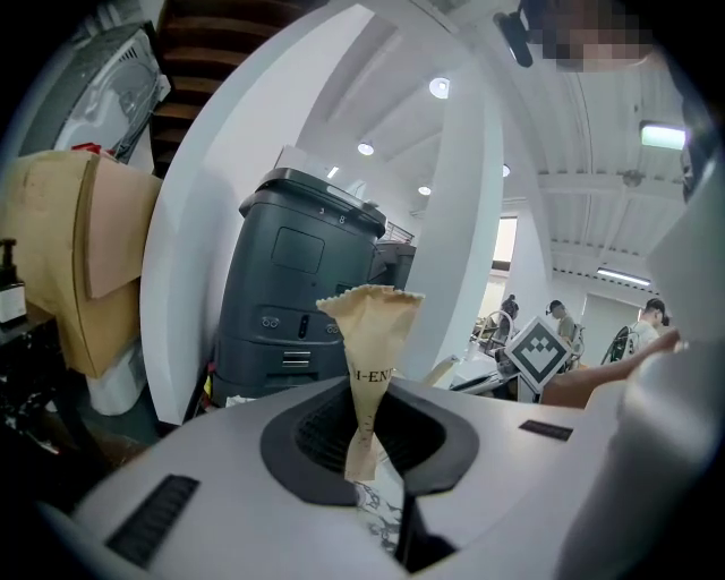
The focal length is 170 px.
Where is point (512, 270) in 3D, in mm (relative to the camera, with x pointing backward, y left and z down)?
(-4237, -4578, -642)

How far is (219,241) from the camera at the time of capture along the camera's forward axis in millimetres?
585

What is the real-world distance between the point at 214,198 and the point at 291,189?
0.881 feet

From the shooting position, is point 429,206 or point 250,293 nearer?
point 250,293

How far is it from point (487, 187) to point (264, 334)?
3.071 ft

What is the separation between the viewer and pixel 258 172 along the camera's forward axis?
849 millimetres

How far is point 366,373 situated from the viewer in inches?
3.13

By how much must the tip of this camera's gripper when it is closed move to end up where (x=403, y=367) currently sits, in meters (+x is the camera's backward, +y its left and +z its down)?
(-0.502, -0.149, 0.239)

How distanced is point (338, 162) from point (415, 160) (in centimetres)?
242.0

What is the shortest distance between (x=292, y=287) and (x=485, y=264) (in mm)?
682

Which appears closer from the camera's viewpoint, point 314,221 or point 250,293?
point 250,293

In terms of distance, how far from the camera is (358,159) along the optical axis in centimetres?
475.8

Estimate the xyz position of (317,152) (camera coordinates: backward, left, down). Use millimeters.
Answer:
(-4257, 1352, -4199)

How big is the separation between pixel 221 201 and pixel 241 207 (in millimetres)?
92

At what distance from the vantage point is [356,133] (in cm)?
415.8

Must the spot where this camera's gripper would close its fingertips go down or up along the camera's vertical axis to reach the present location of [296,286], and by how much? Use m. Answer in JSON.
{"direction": "up", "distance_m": 0.070}

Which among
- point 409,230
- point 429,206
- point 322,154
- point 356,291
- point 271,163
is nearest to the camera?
point 356,291

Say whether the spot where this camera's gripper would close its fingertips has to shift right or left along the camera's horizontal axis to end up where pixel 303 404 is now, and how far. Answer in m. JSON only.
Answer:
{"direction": "left", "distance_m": 0.035}

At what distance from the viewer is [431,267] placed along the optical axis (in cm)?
60.1

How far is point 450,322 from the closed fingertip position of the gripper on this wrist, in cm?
47.0

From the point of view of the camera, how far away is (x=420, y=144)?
382.2 centimetres

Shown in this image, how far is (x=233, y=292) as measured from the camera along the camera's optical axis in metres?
0.47

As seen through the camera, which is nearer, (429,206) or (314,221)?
(314,221)

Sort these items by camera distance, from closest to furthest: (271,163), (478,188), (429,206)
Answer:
(478,188)
(429,206)
(271,163)

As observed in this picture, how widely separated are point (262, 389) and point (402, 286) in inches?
33.26

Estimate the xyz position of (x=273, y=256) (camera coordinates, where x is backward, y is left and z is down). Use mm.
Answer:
(-492, 276, -108)

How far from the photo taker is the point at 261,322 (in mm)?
506
